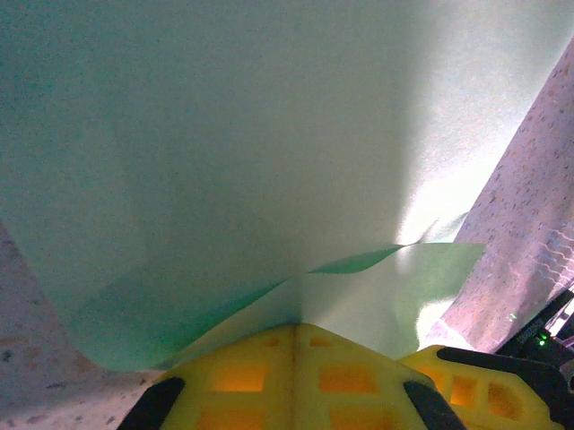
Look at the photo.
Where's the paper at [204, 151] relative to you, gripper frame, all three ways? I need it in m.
left 0.013 / up 0.058 / back 0.017
